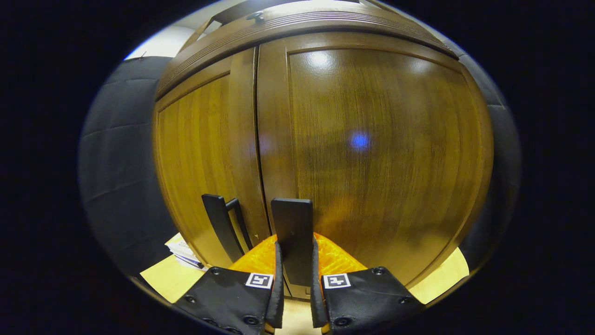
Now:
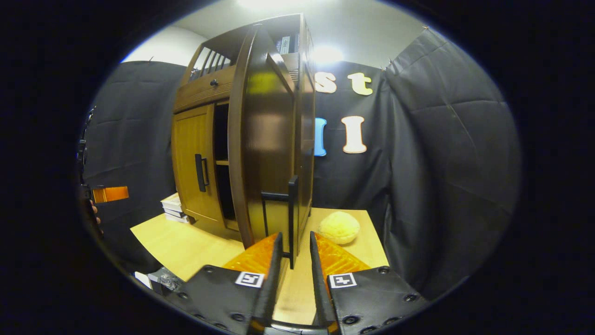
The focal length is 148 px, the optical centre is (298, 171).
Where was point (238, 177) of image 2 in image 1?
moved
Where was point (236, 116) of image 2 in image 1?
moved
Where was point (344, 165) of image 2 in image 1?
hidden
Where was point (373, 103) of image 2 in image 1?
hidden
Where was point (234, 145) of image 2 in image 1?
moved
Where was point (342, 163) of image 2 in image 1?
hidden
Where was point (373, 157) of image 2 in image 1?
hidden
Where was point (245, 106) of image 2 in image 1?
moved
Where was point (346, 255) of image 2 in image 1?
on the gripper
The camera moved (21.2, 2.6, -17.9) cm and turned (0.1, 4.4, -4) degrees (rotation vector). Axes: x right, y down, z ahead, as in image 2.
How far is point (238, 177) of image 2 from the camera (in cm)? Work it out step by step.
In image 1: it moved, so can't triangulate
Depth by eye ≈ 16.0 cm
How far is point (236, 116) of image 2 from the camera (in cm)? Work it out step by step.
In image 1: it moved, so can't triangulate
Depth by eye ≈ 14.0 cm
